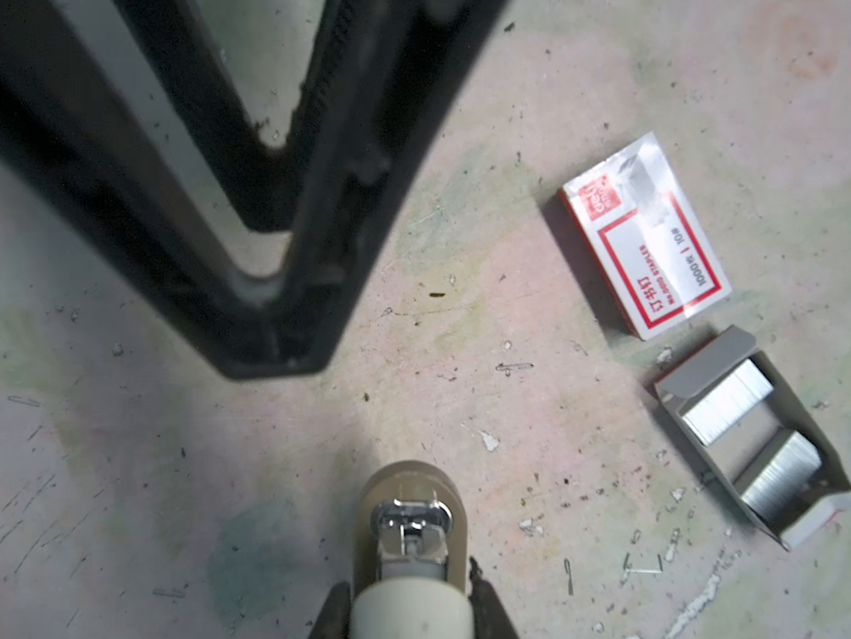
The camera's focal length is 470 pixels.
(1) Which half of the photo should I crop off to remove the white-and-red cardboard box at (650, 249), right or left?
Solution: right
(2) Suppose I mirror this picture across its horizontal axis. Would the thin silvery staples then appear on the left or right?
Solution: right
